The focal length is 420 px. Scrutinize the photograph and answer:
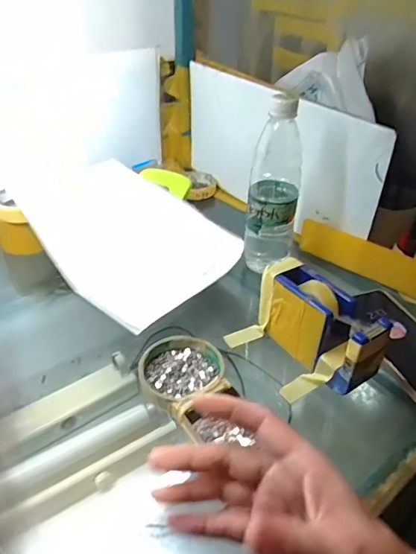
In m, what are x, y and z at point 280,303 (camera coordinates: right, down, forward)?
(0.078, 0.028, 0.450)

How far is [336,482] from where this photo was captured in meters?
0.235

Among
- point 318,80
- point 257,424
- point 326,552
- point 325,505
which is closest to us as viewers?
point 326,552

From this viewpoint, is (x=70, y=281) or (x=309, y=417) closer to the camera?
(x=70, y=281)

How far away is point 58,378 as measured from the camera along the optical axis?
2.150 feet

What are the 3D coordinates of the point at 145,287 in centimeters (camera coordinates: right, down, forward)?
(-8.3, 1.3, 56.1)

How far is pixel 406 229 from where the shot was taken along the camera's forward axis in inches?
24.12

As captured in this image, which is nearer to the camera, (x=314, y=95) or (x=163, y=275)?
(x=163, y=275)

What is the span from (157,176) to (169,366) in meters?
0.366

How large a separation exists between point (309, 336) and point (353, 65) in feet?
1.292

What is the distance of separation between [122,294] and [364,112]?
409 millimetres

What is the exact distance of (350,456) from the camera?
663mm

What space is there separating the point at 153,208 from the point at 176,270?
0.118 meters

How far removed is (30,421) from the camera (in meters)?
0.552

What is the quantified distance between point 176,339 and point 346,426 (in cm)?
37.2

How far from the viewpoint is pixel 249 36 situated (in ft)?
2.976

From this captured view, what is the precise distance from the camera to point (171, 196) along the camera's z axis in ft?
2.173

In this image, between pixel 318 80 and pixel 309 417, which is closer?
pixel 318 80

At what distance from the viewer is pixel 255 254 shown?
58.9 cm

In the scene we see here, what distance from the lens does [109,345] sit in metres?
0.715

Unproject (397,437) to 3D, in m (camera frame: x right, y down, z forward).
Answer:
(0.279, 0.236, 0.621)

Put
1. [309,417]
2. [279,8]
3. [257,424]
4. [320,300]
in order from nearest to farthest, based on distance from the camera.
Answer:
1. [257,424]
2. [320,300]
3. [309,417]
4. [279,8]

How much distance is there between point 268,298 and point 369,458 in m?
0.361
